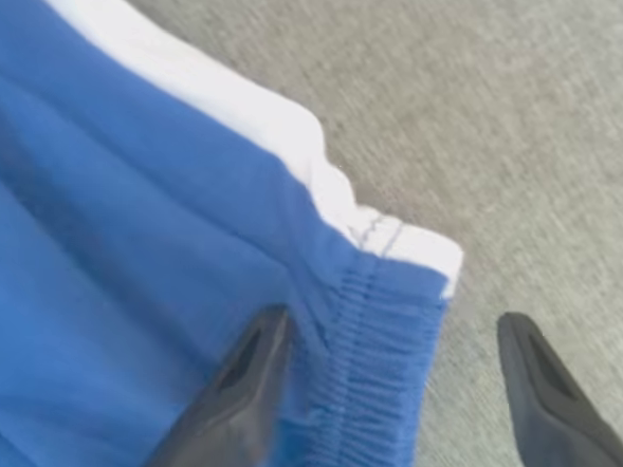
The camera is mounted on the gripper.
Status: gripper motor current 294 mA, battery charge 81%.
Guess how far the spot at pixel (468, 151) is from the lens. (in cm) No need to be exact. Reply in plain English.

About 11 cm.

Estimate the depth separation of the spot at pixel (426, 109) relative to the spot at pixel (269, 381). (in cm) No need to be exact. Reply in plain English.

My estimate is 2 cm.

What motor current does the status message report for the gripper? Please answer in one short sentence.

The reported gripper motor current is 294 mA.

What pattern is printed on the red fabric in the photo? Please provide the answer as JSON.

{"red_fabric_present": false, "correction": "The fabric is blue with a white edge, and no printed pattern is visible on it."}

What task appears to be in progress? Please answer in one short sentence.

The gripper appears to be handling a piece of cloth.

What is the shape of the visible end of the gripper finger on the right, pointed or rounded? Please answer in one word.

Rounded

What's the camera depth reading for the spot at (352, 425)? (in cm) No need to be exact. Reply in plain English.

Roughly 10 cm.

